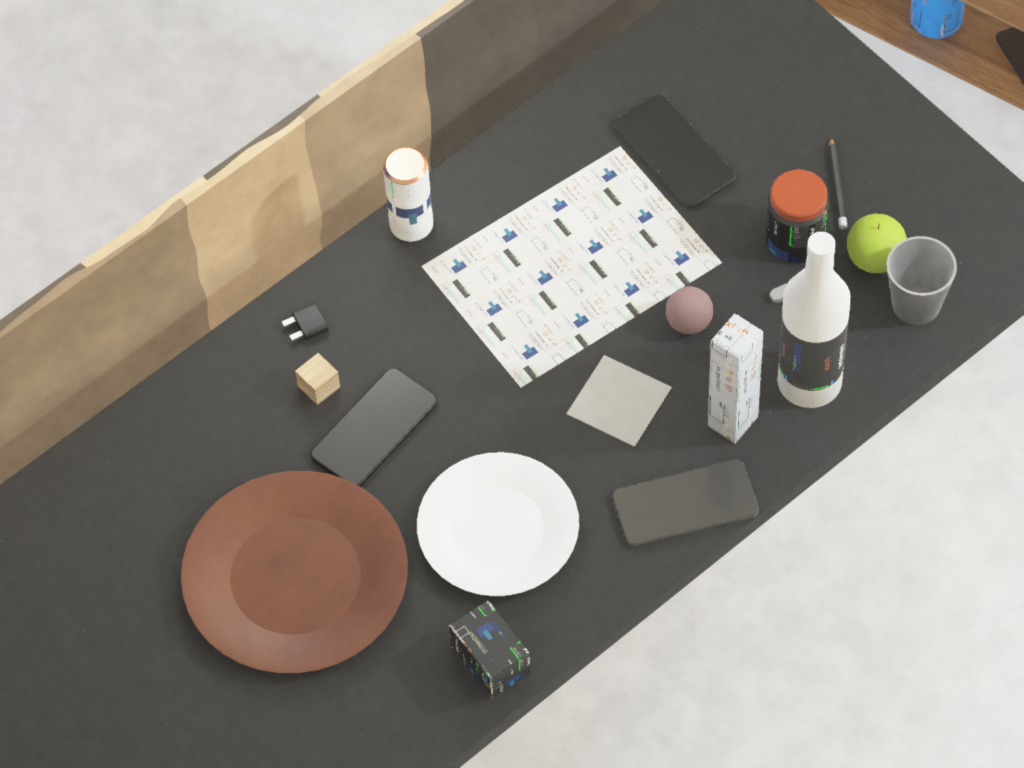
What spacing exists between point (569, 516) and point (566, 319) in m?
0.276

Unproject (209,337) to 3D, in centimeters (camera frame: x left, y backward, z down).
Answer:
(36.3, -411.3, -5.6)

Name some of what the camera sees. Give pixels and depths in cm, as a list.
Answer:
- cup (919, 278): 410.5 cm
- can (408, 194): 407.7 cm

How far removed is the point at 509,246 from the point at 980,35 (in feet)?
4.648

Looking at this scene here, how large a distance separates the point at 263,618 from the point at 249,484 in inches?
6.66

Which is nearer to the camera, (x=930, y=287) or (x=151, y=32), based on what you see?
(x=930, y=287)

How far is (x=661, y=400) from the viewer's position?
4046 mm

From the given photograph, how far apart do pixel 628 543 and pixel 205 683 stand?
51.0 cm

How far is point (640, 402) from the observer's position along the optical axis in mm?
4046

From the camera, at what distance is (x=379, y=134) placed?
4.249 metres

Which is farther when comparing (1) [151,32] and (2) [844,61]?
(1) [151,32]

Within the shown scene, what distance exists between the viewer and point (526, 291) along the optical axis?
4.131 metres

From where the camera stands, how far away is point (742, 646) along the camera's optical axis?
481.1 centimetres

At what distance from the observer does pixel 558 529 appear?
12.973 feet

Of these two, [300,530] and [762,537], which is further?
[762,537]

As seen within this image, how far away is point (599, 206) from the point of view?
4189mm

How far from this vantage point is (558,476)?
156.80 inches

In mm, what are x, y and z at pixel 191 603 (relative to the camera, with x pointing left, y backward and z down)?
(366, -3914, 251)
